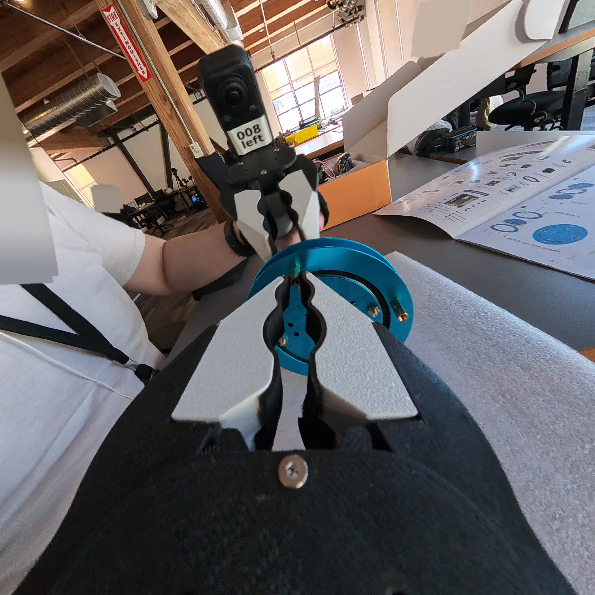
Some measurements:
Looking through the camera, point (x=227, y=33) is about 4.483 m away.
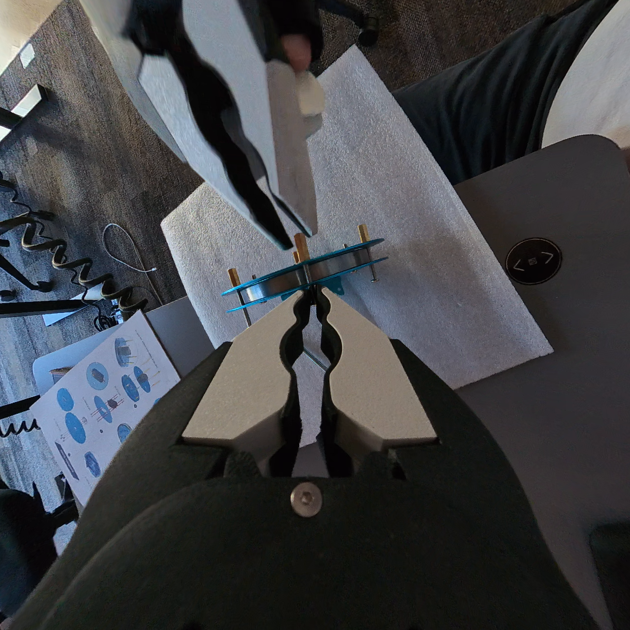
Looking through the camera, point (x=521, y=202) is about 0.198 m away.
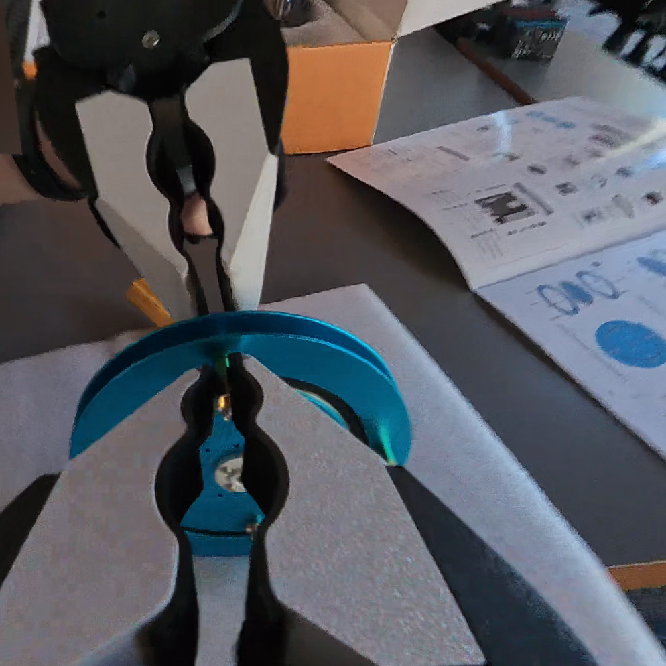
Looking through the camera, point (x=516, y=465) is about 0.285 m away.
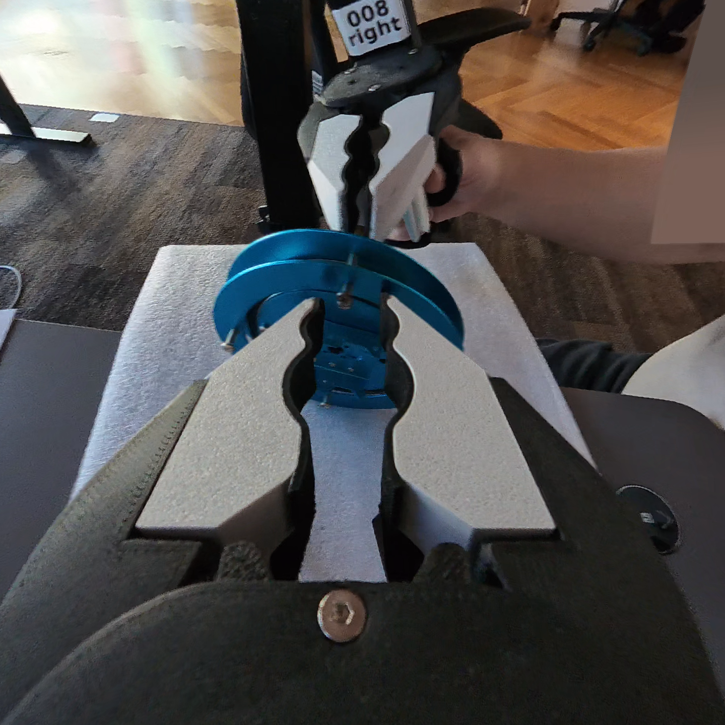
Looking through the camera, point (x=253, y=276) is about 0.153 m away.
